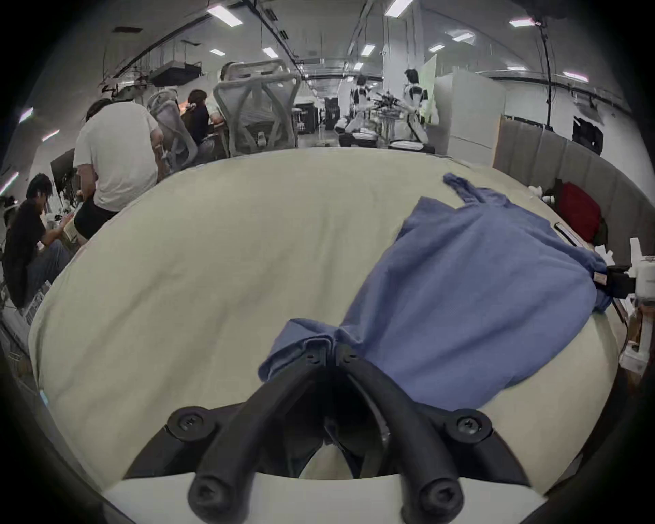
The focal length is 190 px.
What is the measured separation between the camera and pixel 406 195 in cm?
34.8

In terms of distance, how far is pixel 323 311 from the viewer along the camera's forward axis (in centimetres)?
15.7

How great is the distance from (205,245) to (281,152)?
740 millimetres

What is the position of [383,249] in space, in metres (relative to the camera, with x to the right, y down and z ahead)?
(0.065, -0.015, 0.219)

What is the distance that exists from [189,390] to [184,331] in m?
0.06

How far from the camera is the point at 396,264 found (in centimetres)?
16.8

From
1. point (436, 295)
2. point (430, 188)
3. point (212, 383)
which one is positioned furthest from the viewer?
point (430, 188)

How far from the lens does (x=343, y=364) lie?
0.277 feet

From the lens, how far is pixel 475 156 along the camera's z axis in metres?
2.23

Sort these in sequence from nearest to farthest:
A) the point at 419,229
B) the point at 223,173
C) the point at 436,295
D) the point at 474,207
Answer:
1. the point at 436,295
2. the point at 419,229
3. the point at 474,207
4. the point at 223,173

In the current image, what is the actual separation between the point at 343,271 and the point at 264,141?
1.22 metres

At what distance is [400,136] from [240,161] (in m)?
3.23

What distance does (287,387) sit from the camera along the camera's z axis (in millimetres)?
67

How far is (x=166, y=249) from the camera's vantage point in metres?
0.24

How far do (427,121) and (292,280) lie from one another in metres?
3.67

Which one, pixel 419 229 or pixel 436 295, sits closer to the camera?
pixel 436 295

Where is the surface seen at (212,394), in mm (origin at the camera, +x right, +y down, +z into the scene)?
(-82, 93, 101)

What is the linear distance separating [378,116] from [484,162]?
2.03 m

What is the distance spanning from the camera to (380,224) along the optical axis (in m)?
0.26

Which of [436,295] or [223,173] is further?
[223,173]

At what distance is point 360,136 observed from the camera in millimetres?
3012

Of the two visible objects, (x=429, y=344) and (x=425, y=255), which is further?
(x=425, y=255)

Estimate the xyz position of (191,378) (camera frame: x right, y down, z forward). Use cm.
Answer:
(-10.4, 8.9, 10.7)
